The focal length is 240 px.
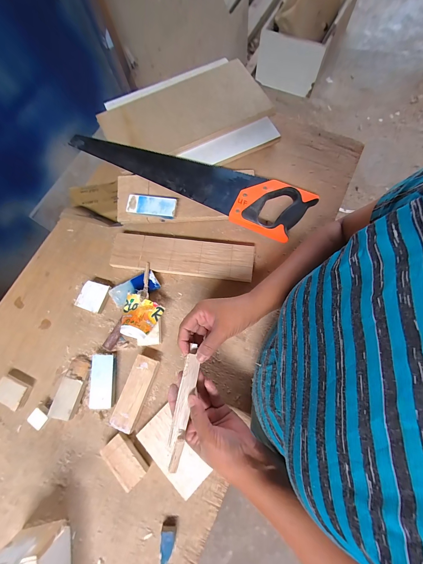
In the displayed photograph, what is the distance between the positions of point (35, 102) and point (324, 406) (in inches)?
37.62

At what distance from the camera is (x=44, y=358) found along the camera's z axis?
1.430 ft

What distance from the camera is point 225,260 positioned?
45.5cm

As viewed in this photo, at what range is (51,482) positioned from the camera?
1.248 ft

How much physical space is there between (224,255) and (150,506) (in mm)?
429

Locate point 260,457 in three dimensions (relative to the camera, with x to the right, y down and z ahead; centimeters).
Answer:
(6.3, 22.6, 30.5)

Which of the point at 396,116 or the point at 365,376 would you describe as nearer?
the point at 365,376

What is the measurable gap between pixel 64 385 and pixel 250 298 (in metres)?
0.346

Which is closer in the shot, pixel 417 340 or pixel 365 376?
pixel 417 340

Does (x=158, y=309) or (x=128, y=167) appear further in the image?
(x=128, y=167)

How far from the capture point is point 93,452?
39.0 cm

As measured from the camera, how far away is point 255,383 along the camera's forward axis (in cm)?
35.9

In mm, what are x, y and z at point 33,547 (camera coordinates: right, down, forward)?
(-240, 358, 319)

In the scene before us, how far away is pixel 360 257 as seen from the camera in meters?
0.229

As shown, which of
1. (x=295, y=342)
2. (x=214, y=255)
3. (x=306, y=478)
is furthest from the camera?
(x=214, y=255)

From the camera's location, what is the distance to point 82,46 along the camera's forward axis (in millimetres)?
719

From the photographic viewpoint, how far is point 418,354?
161 millimetres

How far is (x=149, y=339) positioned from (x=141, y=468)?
19.5 centimetres

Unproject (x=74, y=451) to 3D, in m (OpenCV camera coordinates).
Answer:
(-0.227, 0.282, 0.393)

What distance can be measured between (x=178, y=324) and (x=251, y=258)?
0.617 ft

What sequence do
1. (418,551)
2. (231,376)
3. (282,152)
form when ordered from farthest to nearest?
(282,152) > (231,376) > (418,551)

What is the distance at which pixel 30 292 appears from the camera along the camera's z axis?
1.543ft

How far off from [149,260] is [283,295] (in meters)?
0.258
